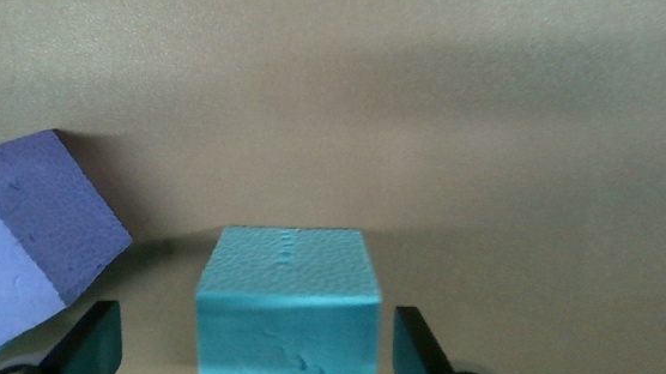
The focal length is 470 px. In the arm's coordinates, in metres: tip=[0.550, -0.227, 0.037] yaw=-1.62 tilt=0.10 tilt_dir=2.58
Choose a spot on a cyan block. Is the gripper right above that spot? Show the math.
Cyan block: at (289, 297)
Spot straight below the gripper: (257, 329)
Error right in the image ≈ 0.013 m
Error up in the image ≈ 0.022 m
Image right, in the arm's axes = (cos(yaw), sin(yaw)) = (cos(-1.62), sin(-1.62)) = (-0.049, -0.999)
Image up, in the arm's axes = (-sin(yaw), cos(yaw)) = (0.999, -0.049)
Move = error right × image right + error up × image up = 0.013 × (-0.049, -0.999) + 0.022 × (0.999, -0.049) = (0.021, -0.014) m
Goal = tip + move = (0.550, -0.227) + (0.021, -0.014) = (0.571, -0.241) m
Distance to move = √(0.021² + (-0.014)²) = 0.025 m
Lined up (within 0.02 m)? 0.025 ≥ 0.02, so no
